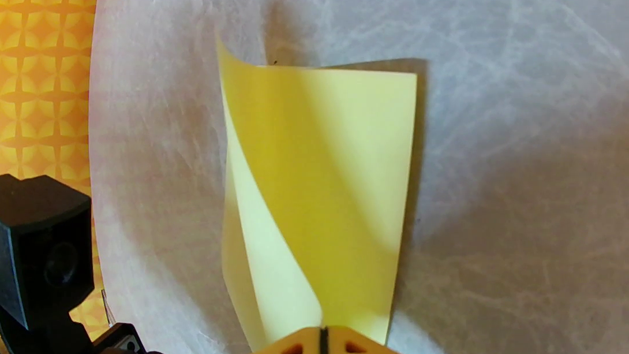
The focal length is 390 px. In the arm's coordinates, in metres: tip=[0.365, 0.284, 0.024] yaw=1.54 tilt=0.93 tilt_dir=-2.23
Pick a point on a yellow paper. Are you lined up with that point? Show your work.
Yellow paper: at (319, 142)
Going straight down, the gripper lands at: (375, 308)
Offset right in the picture: about -0.019 m
Offset up in the picture: about 0.047 m
Picture right, in the arm's axes = (cos(yaw), sin(yaw)) = (cos(1.54), sin(1.54)) = (0.031, 1.000)
Picture up, in the arm's axes = (-sin(yaw), cos(yaw)) = (-1.000, 0.031)
Move = offset right * picture right + offset up * picture up = -0.019 * (0.031, 1.000) + 0.047 * (-1.000, 0.031) = (-0.048, -0.018) m
Goal = tip + move = (0.365, 0.284) + (-0.048, -0.018) = (0.317, 0.266) m
Distance to move = sqrt((-0.048)^2 + (-0.018)^2) = 0.051 m
Lined up (within 0.02 m)? 0.051 >= 0.02, so no
